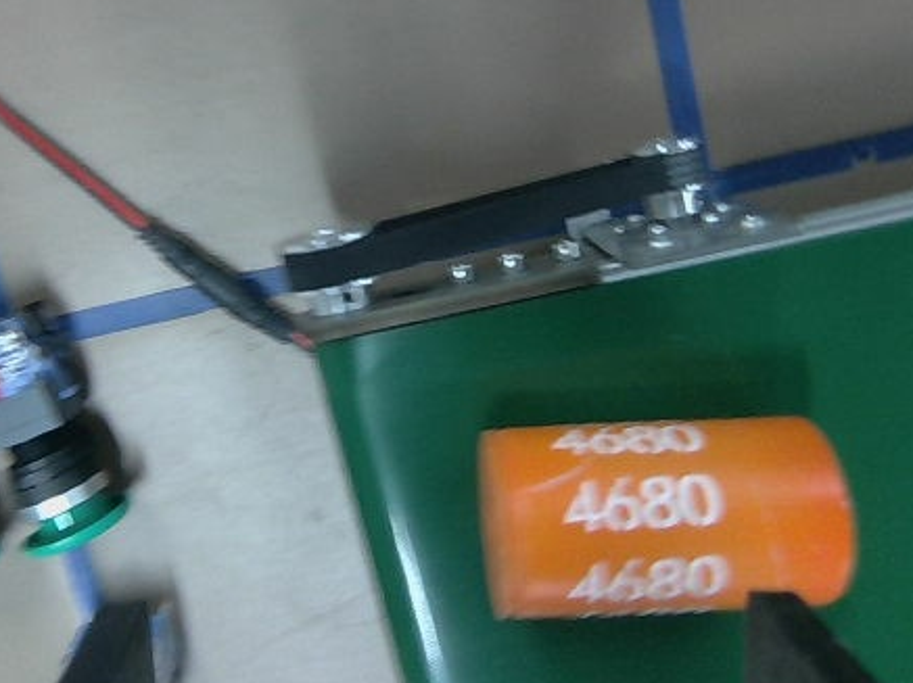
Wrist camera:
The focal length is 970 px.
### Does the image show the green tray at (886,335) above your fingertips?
Yes.

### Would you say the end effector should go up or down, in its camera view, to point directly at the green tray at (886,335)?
Up, toward the green tray at (886,335).

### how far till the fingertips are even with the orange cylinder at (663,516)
Still 7.5 centimetres.

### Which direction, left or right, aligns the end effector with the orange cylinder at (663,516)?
Right!

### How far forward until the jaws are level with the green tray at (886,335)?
The green tray at (886,335): 9.9 centimetres.

